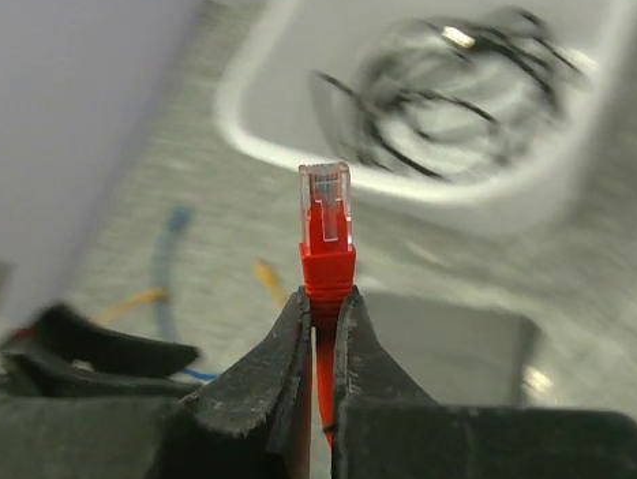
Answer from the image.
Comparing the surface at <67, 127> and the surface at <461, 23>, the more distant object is the surface at <67, 127>.
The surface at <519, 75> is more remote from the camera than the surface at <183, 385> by 17cm.
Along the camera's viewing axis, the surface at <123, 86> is 85cm out.
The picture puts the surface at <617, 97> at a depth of 49cm.
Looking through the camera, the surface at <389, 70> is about 63cm away.
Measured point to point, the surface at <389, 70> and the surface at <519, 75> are 15cm apart.
